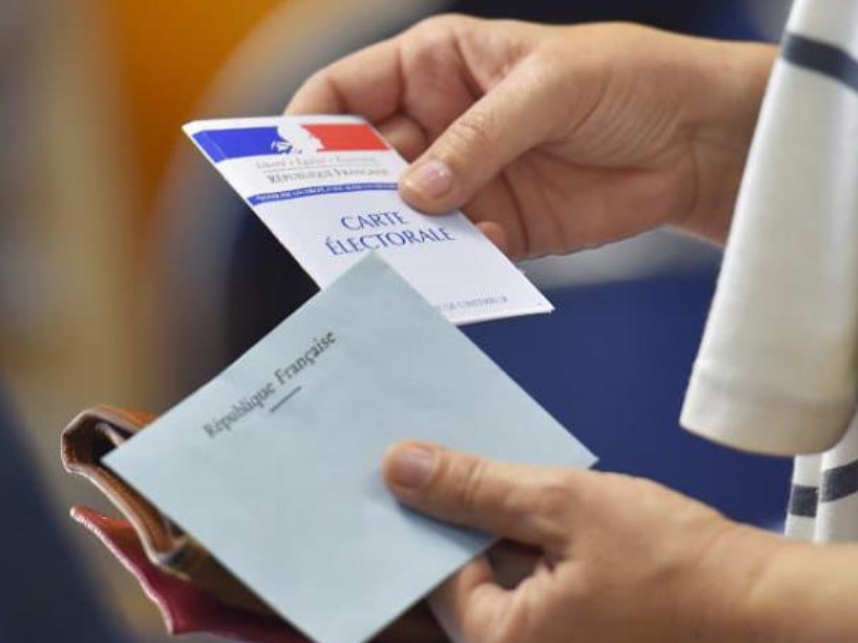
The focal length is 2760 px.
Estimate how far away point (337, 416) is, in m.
1.07
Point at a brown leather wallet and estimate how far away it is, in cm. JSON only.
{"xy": [225, 592], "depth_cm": 103.5}
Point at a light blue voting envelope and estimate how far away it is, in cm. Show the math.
Position in the image: (330, 450)
Edges: (194, 534), (495, 365)
Apparent size = √((495 − 194)² + (534 − 365)²) = 345 px
Physical size ≈ 13.3 cm
Depth = focal length × physical size / apparent size = 2760 × 13.3 / 345 = 106.4 cm
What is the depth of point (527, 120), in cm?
130.0
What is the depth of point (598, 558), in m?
1.03
